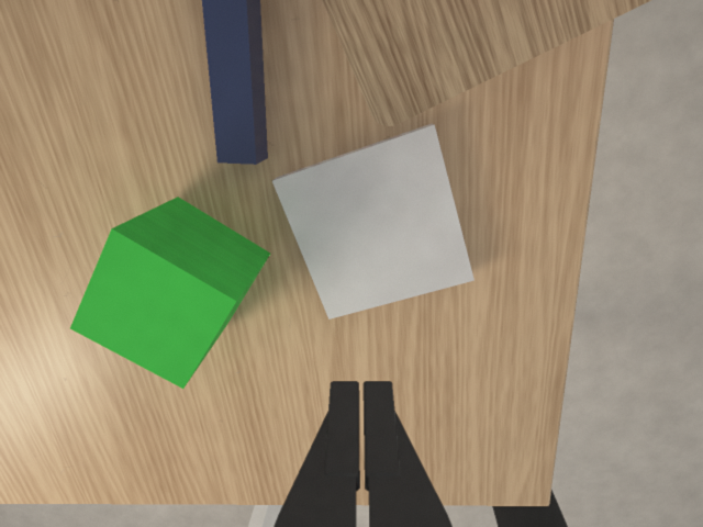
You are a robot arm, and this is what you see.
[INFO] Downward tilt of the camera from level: 67°
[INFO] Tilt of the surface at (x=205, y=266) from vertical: 0°
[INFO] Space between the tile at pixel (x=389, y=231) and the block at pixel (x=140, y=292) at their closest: 2 centimetres
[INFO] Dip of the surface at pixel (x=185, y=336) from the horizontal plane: 0°
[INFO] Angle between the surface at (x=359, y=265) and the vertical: 90°
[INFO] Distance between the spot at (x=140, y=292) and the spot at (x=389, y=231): 11 centimetres
